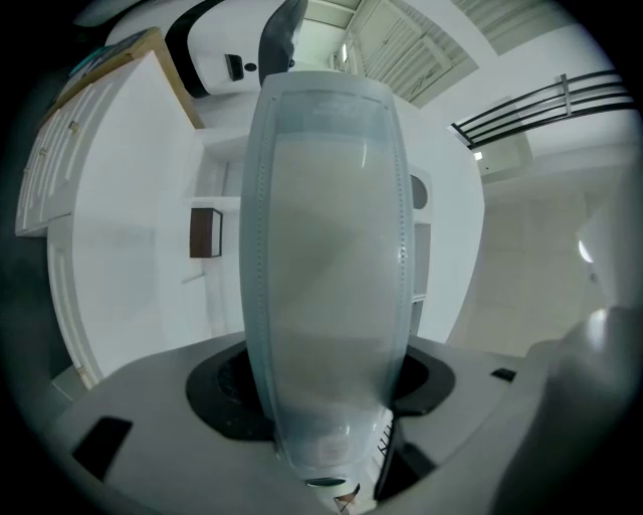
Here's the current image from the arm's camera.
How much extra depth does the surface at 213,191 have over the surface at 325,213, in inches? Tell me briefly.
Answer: 21.6 inches.
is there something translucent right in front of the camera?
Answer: Yes, there is.
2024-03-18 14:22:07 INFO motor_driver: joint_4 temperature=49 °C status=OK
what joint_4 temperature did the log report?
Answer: 49 °C
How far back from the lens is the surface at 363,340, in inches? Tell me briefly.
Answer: Estimated at 2.7 inches.
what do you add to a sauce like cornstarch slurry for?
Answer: To thicken it.
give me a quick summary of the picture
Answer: A fisheye wrist view of a long, translucent plastic object held up close, with white cabinets, shelving and dark metal bars in the room behind it.
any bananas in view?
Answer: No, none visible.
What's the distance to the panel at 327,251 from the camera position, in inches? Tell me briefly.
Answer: That's 2.6 inches.
